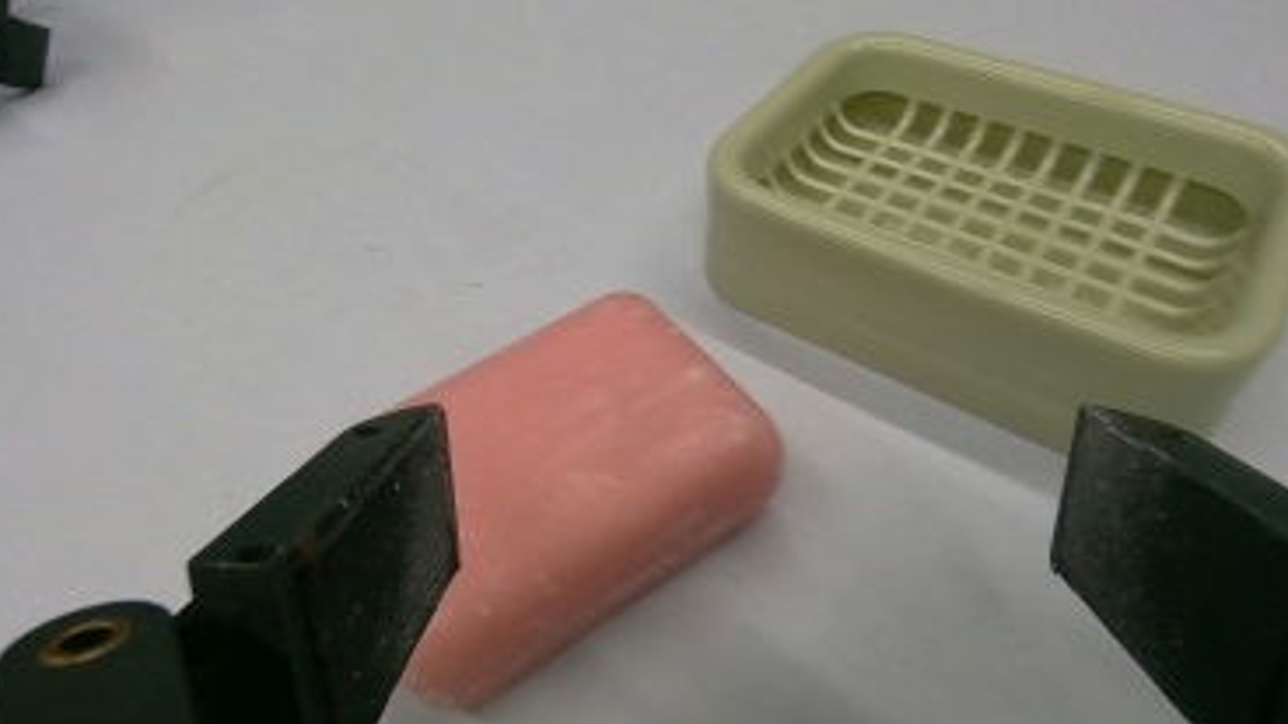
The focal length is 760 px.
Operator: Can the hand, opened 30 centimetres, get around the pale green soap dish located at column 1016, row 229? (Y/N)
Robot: Y
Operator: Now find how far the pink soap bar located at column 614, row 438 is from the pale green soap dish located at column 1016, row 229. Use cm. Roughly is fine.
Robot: 11 centimetres
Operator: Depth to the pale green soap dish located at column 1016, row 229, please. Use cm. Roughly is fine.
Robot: 18 centimetres
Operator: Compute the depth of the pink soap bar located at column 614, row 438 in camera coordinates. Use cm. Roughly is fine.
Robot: 14 centimetres
